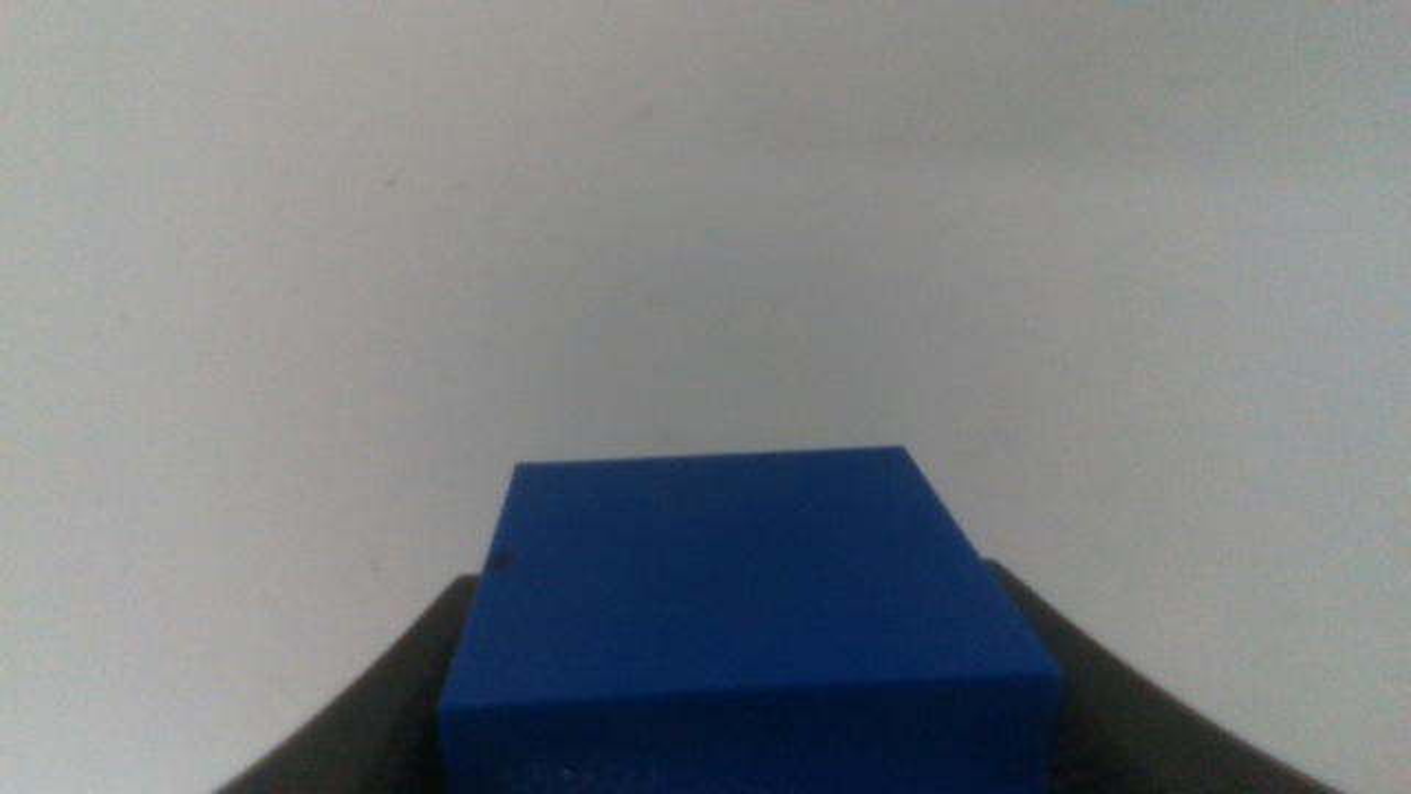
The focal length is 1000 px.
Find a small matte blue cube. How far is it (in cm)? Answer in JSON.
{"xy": [746, 631], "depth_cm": 10.3}
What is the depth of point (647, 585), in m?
0.113
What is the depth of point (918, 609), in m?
0.109
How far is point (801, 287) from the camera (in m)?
0.208
